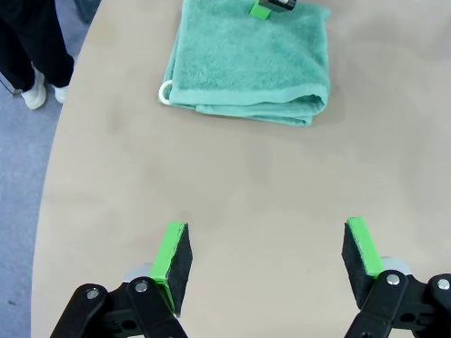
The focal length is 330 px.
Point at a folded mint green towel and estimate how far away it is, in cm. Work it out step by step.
Pixel: (249, 55)
Edge pixels: (173, 47), (328, 68)
Size in the image = √((328 − 173)² + (68 − 47)²) = 156 px
True size ≈ 19.7 cm
Distance = focal length × true size / size in the image = 330 × 19.7 / 156 = 41.7 cm
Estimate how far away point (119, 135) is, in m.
0.367
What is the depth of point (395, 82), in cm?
42.3
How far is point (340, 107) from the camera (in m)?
0.404
